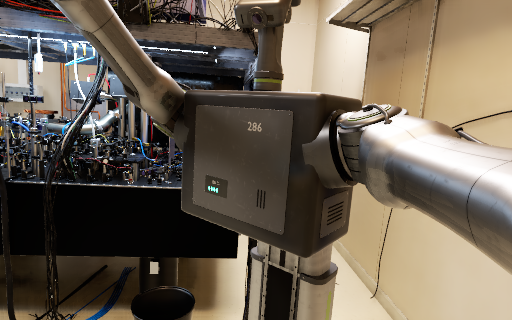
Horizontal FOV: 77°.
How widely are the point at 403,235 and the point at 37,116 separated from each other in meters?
2.577

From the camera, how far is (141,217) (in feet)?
5.952

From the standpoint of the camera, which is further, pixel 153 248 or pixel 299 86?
pixel 299 86

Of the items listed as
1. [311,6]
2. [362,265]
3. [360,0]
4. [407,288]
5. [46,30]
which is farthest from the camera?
[311,6]

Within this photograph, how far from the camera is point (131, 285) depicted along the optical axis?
2383mm

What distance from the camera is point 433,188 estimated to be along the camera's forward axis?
252mm

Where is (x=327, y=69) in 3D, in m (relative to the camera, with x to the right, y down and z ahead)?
(0.860, -1.088, 3.876)

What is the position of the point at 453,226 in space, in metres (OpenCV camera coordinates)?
(0.144, 0.048, 0.234)

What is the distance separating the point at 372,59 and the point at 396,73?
0.448m

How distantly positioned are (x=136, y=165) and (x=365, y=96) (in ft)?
6.499

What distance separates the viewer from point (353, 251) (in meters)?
2.892

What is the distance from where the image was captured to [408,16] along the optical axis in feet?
7.233

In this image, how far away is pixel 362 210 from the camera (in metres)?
2.754

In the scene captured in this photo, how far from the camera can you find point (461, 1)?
5.618 feet

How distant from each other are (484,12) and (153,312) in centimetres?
229.0

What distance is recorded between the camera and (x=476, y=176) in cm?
20.9

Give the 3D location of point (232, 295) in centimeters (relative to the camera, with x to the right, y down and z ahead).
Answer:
(-17.1, 98.5, 234.2)

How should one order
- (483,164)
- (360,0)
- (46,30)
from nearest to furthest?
1. (483,164)
2. (46,30)
3. (360,0)

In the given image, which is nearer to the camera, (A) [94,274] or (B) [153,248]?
(B) [153,248]

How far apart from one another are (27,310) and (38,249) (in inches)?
22.24

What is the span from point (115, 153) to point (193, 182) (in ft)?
4.769

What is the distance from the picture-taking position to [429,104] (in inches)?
76.14
